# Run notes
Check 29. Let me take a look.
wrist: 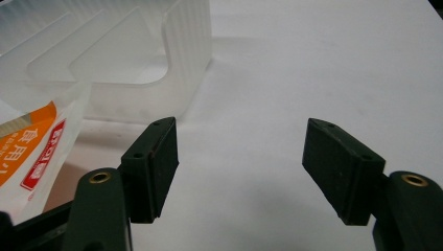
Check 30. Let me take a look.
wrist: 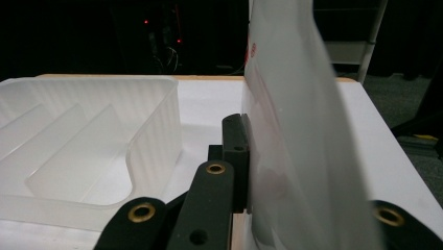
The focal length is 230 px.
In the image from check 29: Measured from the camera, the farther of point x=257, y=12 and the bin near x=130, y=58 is point x=257, y=12.
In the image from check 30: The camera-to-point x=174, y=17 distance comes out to 72.4 inches.
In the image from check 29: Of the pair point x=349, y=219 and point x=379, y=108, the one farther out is point x=379, y=108.
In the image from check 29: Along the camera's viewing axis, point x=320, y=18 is 12.3 inches out.
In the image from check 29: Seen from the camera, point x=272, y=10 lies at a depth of 13.8 inches.
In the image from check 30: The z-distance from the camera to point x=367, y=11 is 50.4 inches.
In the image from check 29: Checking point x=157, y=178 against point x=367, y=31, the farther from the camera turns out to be point x=367, y=31.
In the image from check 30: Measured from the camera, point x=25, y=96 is 11.3 inches away.
